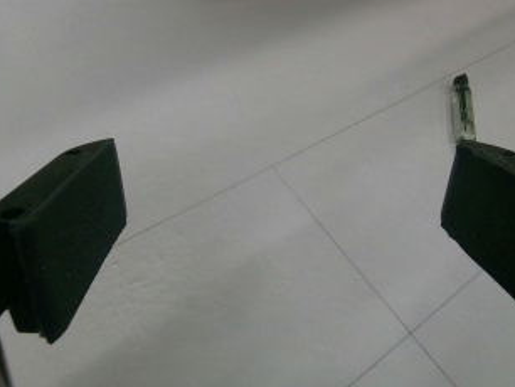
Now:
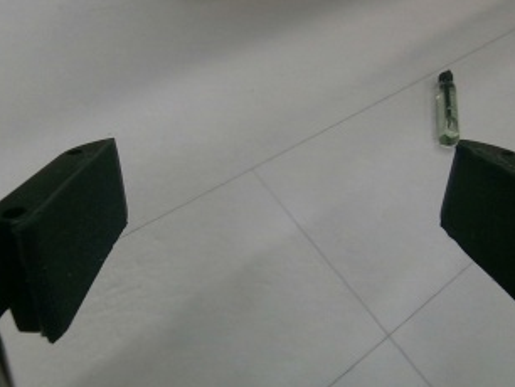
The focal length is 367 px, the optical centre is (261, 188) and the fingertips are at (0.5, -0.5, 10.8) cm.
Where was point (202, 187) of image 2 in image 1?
[223, 183]
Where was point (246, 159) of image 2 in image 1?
[265, 156]
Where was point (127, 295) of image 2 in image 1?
[150, 288]
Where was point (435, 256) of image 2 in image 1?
[454, 255]
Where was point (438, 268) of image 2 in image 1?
[458, 267]
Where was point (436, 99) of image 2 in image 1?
[452, 102]
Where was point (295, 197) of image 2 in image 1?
[315, 195]
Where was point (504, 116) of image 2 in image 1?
out of view
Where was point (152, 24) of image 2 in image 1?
[166, 22]
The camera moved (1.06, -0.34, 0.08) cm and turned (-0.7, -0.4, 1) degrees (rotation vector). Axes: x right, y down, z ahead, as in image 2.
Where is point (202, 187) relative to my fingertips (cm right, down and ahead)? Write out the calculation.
In image 1: (223, 183)
Lens distortion: small
Without the rotation = (223, 183) rotated by (0.7, 0.4, -1) degrees = (225, 179)
Parallax in x = 225 − 202 = 23 px
Pixels from centre = 225 − 261 = -36 px
Depth = (focal length × move right − pixels from centre × move ahead) / parallax = (367 × 1.06 − (-36) × 0.08) / 23 = (389.02 − (-2.88)) / 23 = 391.9 / 23 = 17.0 cm
Right of the camera = (x − centre x) × depth / focal length = (202 − 261) × 17.0 / 367 = -2.7 cm
Down from the camera = (y − centre y) × depth / focal length = (187 − 188) × 17.0 / 367 = 0.0 cm
Offset = (right, down, depth) − fingertips = (-2.7, 0.0, 17.0) − (0.5, -0.5, 10.8) = (-3.2, 0.5, 6.2) cm
Would the fingertips close on that exact spot? no
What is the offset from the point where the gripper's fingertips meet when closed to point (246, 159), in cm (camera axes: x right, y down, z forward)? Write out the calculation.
In image 1: (265, 156)
Lens distortion: small
Without the rotation = (265, 156) rotated by (0.7, 0.4, -1) degrees = (267, 151)
Parallax in x = 267 − 246 = 21 px
Pixels from centre = 267 − 261 = 6 px
Depth = (focal length × move right − pixels from centre × move ahead) / parallax = (367 × 1.06 − 6 × 0.08) / 21 = (389.02 − 0.48) / 21 = 388.54 / 21 = 18.5 cm
Right of the camera = (x − centre x) × depth / focal length = (246 − 261) × 18.5 / 367 = -0.8 cm
Down from the camera = (y − centre y) × depth / focal length = (159 − 188) × 18.5 / 367 = -1.5 cm
Offset = (right, down, depth) − fingertips = (-0.8, -1.5, 18.5) − (0.5, -0.5, 10.8) = (-1.3, -1.0, 7.7) cm
Would the fingertips close on that exact spot? no
